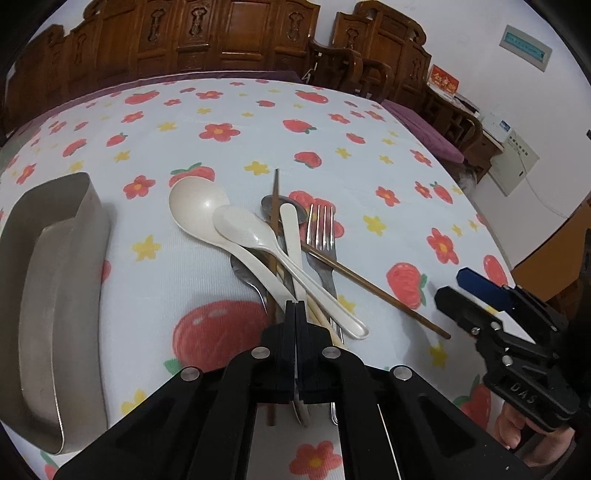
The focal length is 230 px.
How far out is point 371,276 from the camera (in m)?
0.20

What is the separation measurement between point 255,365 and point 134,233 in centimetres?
16.5

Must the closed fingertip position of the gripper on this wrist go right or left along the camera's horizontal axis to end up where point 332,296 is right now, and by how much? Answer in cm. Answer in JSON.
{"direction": "right", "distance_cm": 3.0}

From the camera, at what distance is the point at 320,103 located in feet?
1.36

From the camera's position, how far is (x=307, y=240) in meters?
0.20

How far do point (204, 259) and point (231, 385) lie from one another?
12.3cm

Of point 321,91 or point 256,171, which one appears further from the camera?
point 321,91

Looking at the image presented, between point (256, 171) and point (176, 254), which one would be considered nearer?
point (176, 254)

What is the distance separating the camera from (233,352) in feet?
0.45

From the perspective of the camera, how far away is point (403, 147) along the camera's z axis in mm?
388

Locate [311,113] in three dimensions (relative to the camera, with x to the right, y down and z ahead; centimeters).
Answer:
(3.1, -25.4, 36.5)

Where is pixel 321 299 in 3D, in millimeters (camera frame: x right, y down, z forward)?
(19, 34, 156)

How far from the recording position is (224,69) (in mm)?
807

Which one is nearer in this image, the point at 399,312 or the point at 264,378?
the point at 264,378

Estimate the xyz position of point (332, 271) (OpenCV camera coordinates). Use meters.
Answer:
(0.031, 0.017, 0.188)

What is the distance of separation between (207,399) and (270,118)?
0.37 metres

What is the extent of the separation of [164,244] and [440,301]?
0.21m

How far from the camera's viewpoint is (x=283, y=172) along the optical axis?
0.24m

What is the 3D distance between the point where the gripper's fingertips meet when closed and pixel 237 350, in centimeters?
4.9

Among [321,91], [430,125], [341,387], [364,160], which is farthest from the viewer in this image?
[430,125]

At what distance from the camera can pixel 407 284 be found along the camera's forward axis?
199mm

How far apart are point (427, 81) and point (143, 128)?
5.442ft

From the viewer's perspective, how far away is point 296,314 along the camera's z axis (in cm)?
10.9

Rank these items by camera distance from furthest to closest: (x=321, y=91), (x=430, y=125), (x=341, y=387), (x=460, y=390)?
(x=430, y=125), (x=321, y=91), (x=460, y=390), (x=341, y=387)

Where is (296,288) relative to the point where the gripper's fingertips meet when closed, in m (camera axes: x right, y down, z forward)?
(0.001, -0.009, 0.028)

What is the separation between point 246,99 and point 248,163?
0.709 feet

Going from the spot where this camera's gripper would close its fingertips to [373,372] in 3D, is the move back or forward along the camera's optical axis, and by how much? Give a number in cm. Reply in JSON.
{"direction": "back", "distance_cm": 5.9}
